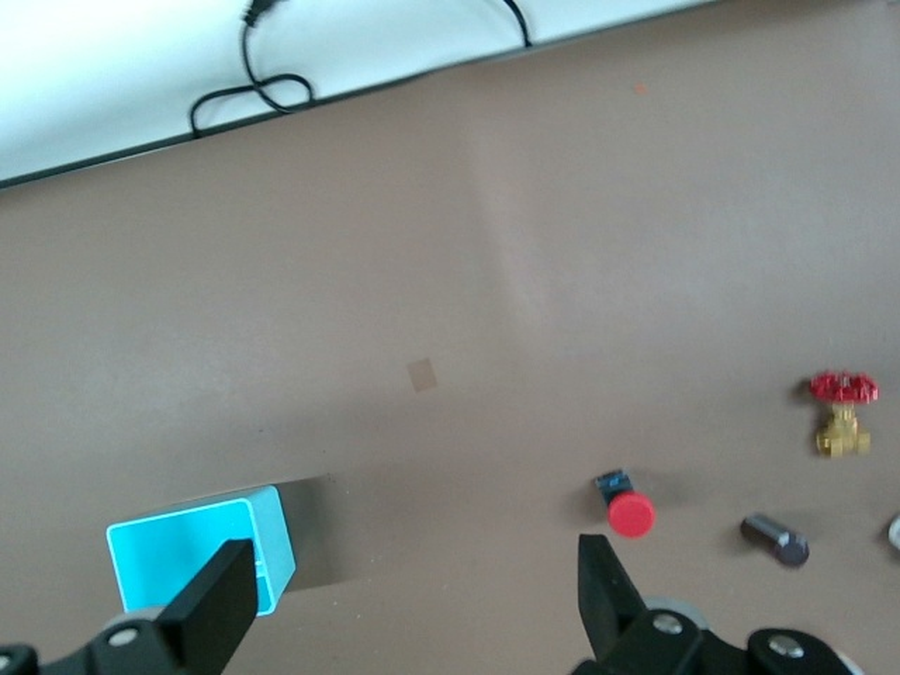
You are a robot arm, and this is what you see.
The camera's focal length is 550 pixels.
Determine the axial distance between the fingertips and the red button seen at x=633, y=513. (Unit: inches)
11.1 inches
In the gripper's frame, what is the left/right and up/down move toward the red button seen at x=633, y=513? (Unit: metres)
right 0.159 metres and down 0.105 metres
